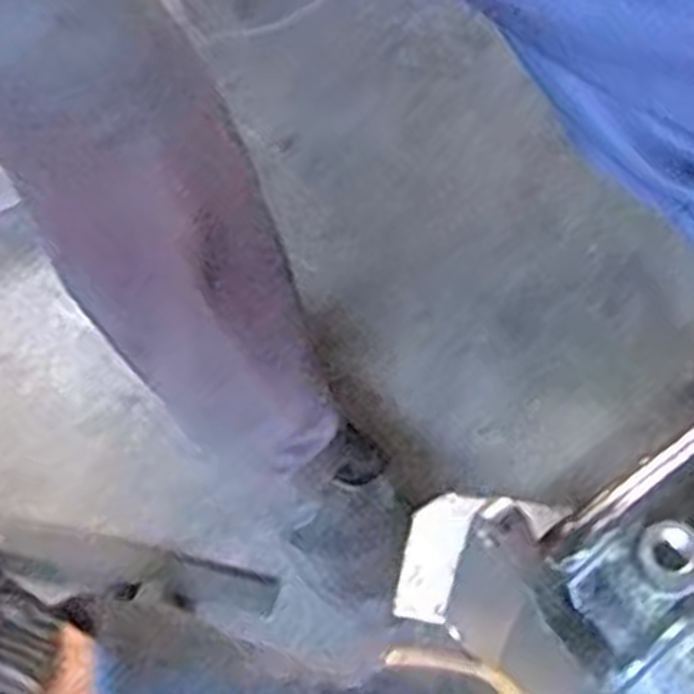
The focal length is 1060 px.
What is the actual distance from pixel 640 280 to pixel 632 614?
1.677ft

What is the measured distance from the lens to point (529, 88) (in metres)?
1.017

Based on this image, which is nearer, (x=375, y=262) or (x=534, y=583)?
(x=534, y=583)

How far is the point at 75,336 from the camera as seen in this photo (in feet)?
3.279

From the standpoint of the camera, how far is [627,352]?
89.1 cm

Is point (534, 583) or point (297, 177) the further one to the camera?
point (297, 177)

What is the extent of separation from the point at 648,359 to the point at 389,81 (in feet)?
1.297

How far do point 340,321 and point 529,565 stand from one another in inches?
19.43

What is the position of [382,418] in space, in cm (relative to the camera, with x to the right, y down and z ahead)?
(3.0, 5.8, 86.7)

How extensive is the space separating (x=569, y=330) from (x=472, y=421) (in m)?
0.124

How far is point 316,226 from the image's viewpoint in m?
0.988

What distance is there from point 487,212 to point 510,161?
58 millimetres

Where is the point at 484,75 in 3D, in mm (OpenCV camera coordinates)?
(137, -266, 1044)

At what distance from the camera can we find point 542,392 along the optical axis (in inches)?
34.78

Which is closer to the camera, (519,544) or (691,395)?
(519,544)

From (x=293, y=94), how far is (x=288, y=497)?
458mm

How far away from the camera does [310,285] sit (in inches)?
37.30

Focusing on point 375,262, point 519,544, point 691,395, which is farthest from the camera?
point 375,262

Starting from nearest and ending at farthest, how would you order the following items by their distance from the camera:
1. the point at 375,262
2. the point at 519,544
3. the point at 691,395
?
the point at 519,544 → the point at 691,395 → the point at 375,262

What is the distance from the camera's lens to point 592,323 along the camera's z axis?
35.74 inches

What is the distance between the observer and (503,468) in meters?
0.847

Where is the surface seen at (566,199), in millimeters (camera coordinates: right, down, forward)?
(201, -135, 956)

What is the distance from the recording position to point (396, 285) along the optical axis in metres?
0.947
